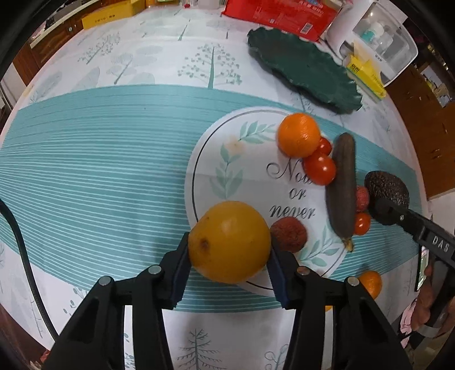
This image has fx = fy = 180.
Q: camera to the yellow orange at [229, 242] distance pls
A: Approx. 9 cm
Q: Can the hand, opened 9.4 cm, get around the yellow orange at [229, 242]? Return a boolean.
A: True
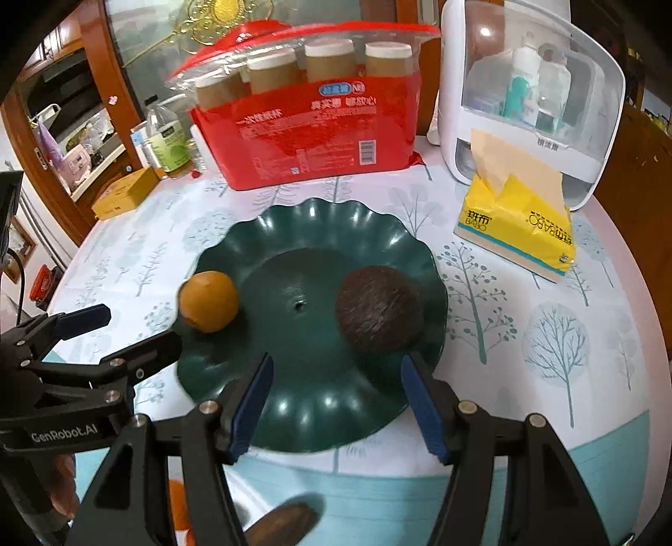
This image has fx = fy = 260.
Q: camera to the dark green wavy-rimmed plate at [311, 214] distance pls
A: Approx. 26 cm
Q: Can the hand, opened 10 cm, get around the dark avocado at [377, 308]? Return a boolean.
A: True
